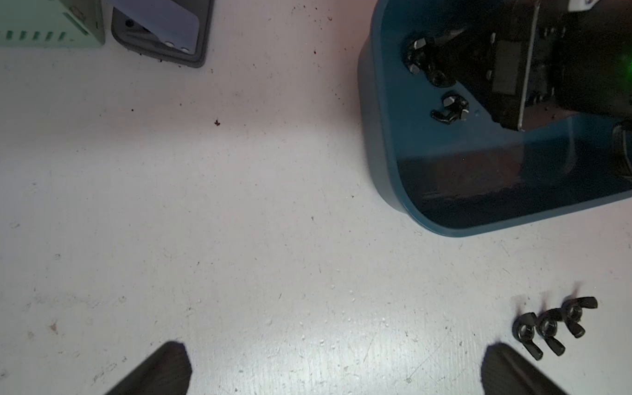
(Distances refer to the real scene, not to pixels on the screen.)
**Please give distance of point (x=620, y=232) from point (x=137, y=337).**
Just about 449 mm.

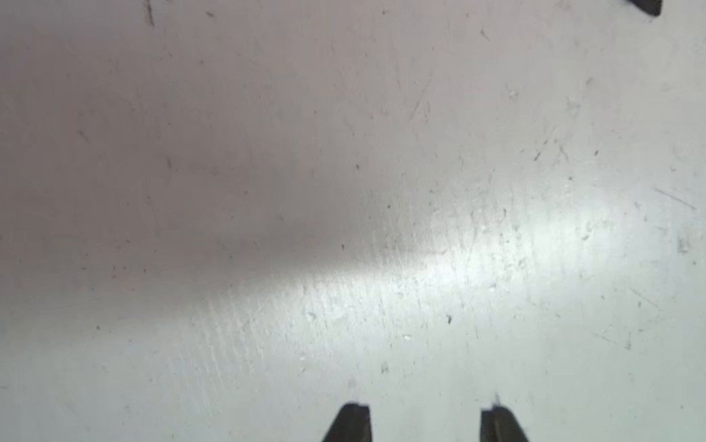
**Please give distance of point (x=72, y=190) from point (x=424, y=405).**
Just about 133 mm.

